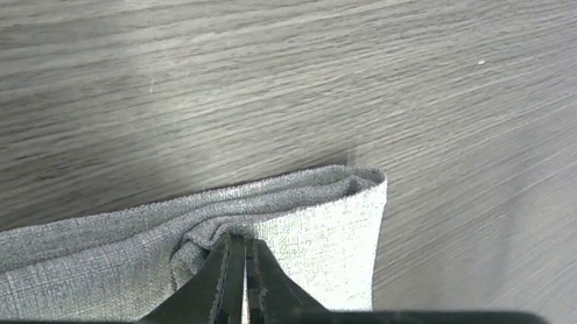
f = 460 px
Q1. Before grasping the cloth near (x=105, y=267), should you move the gripper right? (Y/N)
A1. N

Q2. How far away does the cloth sit from the point where this was shot (centimetres)?
A2. The distance between the lens and the cloth is 13.2 cm.

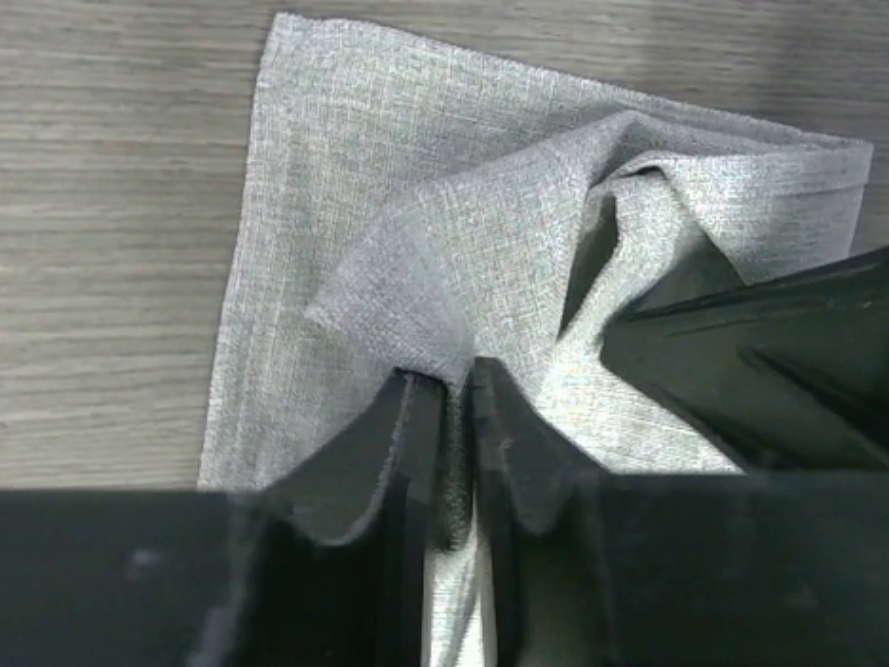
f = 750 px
Q3. How far away does the cloth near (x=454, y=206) sit from the point where this was shot (centimetres)?
A3. The distance between the lens and the cloth is 15.5 cm.

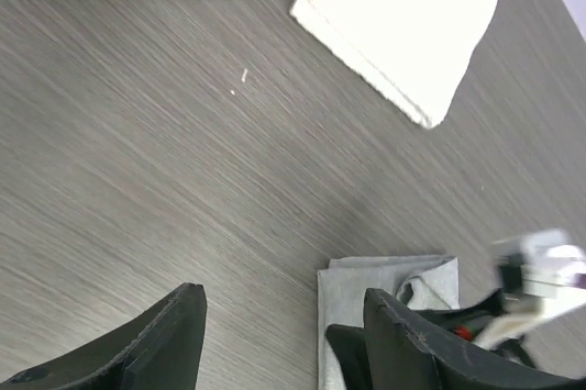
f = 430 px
Q4. How far away does the towel near (x=407, y=34) sit from the point where this was shot (centimetres)?
A4. The distance between the lens and the towel near (x=407, y=34) is 38.8 cm.

